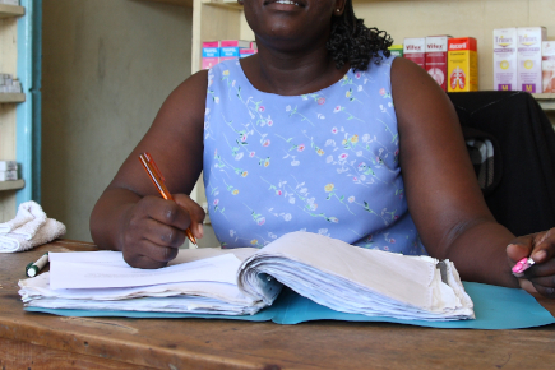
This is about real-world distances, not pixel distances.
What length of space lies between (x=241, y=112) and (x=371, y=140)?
30 centimetres

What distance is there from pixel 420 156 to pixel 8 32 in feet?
8.61

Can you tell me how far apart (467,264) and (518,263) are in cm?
20

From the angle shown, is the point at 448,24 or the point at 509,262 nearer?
the point at 509,262

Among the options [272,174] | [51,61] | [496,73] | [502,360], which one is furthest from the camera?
[51,61]

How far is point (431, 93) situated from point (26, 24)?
2.46m

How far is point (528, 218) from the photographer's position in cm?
206

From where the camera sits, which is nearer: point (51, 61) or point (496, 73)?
point (496, 73)

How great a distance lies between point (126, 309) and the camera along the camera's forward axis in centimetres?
111

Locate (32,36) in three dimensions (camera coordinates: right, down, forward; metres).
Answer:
(-1.10, -0.67, 3.60)

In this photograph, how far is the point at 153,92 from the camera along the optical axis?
4.73 m

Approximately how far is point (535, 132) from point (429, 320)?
1.19 m

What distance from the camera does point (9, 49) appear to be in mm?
3652

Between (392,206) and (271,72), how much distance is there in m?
0.40

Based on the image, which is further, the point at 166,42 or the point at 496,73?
the point at 166,42

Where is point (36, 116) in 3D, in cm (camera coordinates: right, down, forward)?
(-109, -31, 365)

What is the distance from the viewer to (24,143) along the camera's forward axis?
3.62 meters

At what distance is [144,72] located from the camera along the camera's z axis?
4662 millimetres

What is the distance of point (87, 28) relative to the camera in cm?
426

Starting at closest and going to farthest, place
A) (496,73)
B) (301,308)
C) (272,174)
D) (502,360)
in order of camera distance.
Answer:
(502,360) → (301,308) → (272,174) → (496,73)

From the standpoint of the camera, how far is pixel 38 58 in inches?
143

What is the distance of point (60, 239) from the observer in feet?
5.93

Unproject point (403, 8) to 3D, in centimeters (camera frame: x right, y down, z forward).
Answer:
(50, -70, 313)
